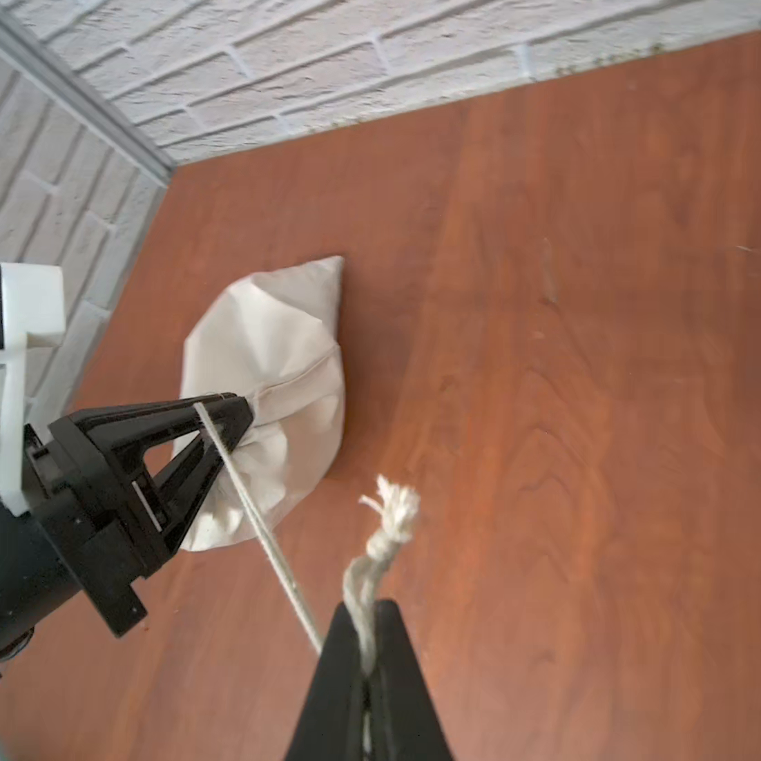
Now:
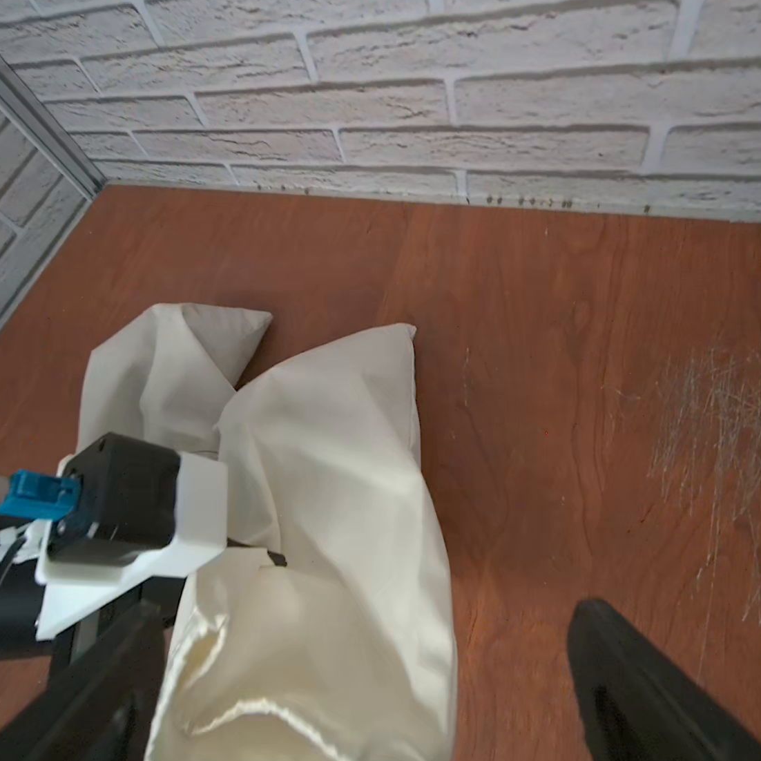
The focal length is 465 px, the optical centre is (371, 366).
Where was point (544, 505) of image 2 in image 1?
[656, 392]
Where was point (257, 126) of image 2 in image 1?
[297, 61]
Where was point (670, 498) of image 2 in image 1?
out of view
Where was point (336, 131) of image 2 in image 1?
[376, 41]
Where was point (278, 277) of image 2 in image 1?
[340, 214]
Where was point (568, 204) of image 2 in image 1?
[657, 46]
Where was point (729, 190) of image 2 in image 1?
out of view
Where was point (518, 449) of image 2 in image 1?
[618, 336]
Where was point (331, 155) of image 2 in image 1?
[375, 72]
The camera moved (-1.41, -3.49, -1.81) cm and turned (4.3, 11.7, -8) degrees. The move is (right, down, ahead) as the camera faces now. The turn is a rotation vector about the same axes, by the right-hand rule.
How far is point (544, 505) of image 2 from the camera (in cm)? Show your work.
Match in image 1: (656, 392)
Lens distortion: small, but non-square pixels can throw off triangulation
Depth by eye ≈ 33.4 cm
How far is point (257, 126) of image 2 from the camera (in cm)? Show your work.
Match in image 1: (297, 61)
Lens distortion: small, but non-square pixels can throw off triangulation
Depth by eye ≈ 52.7 cm
